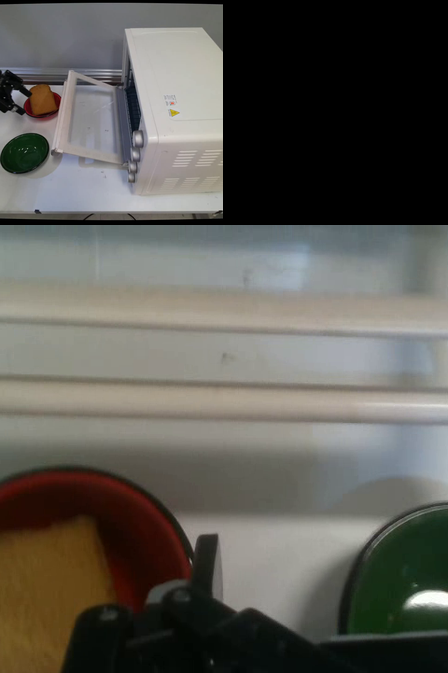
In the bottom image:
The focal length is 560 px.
[request] How far apart, point to point, are the bread @ column 19, row 589 and the green bowl @ column 433, row 565?
[reply] 0.246 m or so.
[request] Tell me by how much the spot at column 337, row 470 is farther from the camera than the bread @ column 19, row 589.
[reply] Approximately 0.099 m.
[request] What is the distance between the camera and the green bowl @ column 433, row 565?
[reply] It's roughly 0.355 m from the lens.
[request] What distance is the spot at column 300, row 464 from the camera at?
[reply] 0.403 m.
[request] Is distance camera to the spot at column 22, row 653 smaller than 0.2 m?
[reply] No
